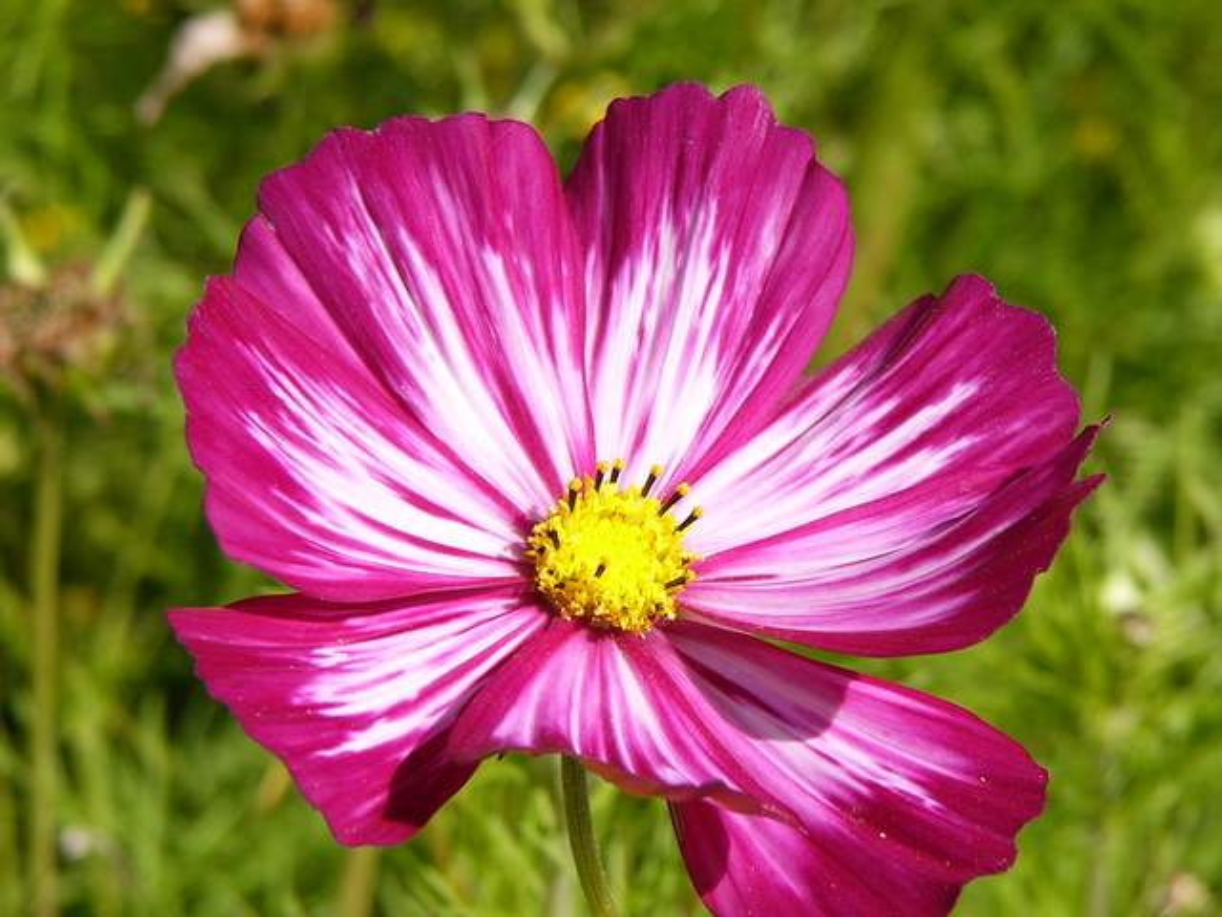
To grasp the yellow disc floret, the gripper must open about 1.3 centimeters.
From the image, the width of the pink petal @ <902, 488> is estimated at 2.4 centimeters.
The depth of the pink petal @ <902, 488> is 21.6 centimeters.
